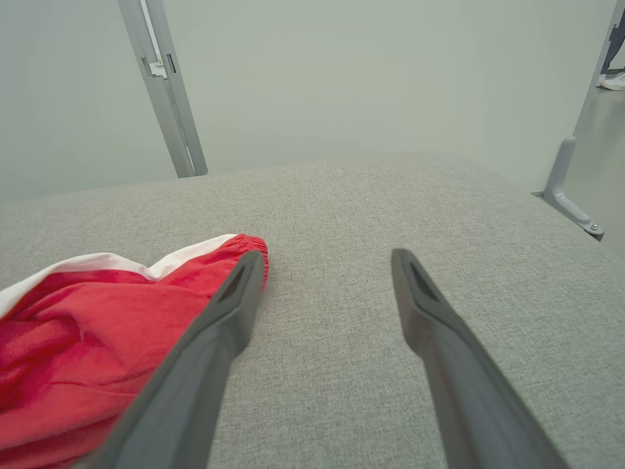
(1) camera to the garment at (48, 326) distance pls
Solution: ~186 millimetres
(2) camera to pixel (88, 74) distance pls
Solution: ~598 millimetres
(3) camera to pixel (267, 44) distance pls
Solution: ~619 millimetres
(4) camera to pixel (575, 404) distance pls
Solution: ~181 millimetres
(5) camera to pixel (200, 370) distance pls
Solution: ~69 millimetres
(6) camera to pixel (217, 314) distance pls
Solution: ~81 millimetres
